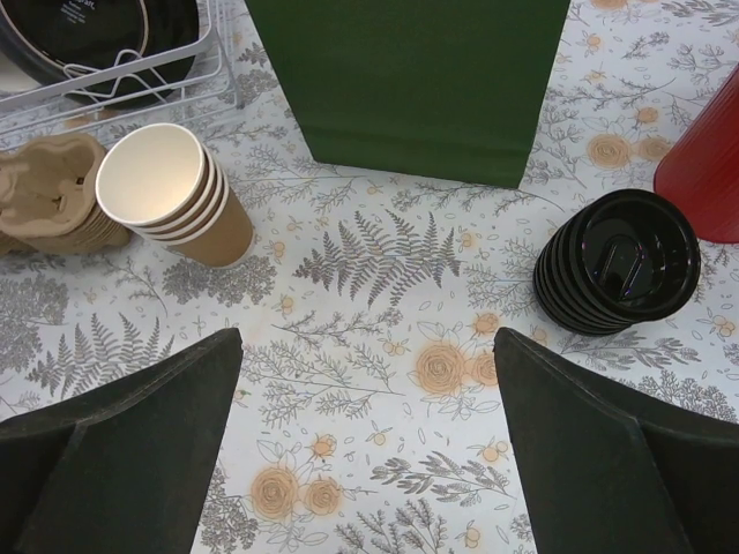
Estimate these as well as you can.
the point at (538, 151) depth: 0.443 meters
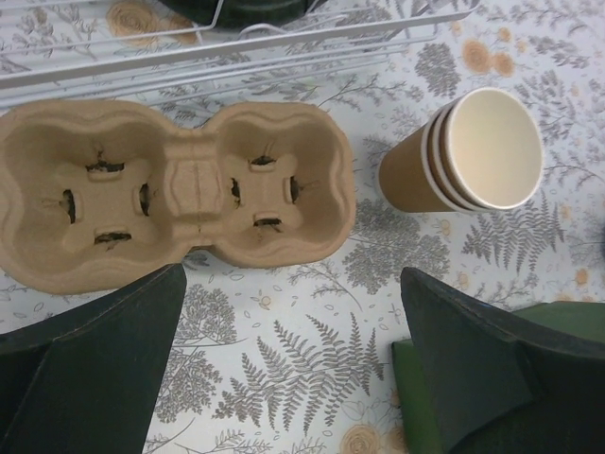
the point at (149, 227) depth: 0.247 meters
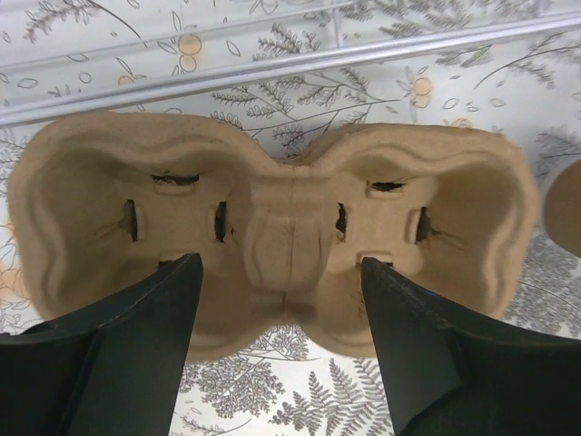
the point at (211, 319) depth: 0.164 meters
